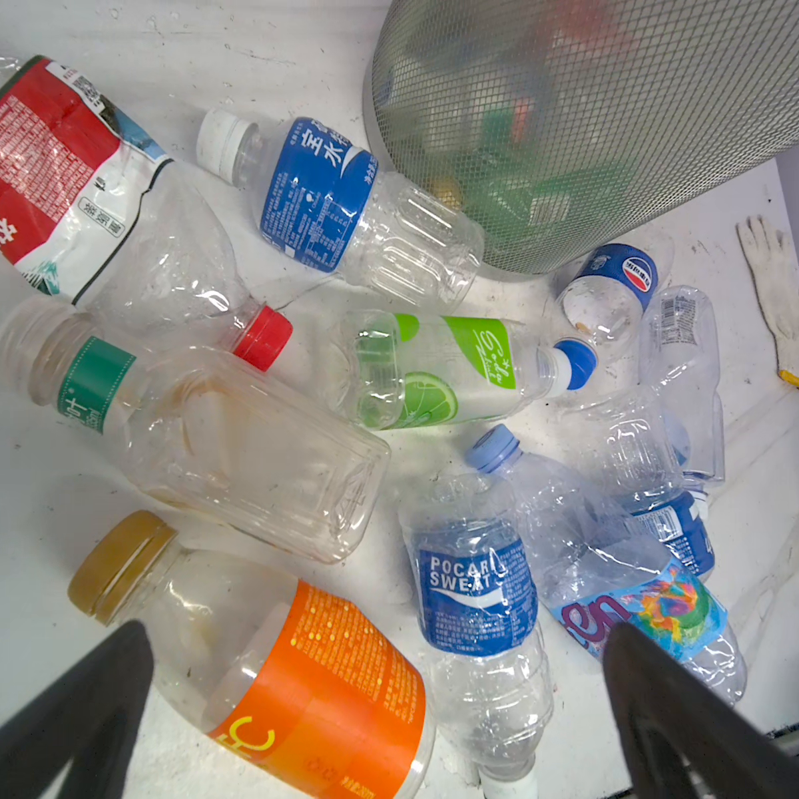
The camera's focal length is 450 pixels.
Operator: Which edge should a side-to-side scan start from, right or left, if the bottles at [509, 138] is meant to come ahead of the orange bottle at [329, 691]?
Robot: right
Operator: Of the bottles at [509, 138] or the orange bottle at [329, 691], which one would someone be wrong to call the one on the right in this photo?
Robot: the orange bottle
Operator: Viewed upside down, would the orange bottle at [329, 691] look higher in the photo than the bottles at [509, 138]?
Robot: yes
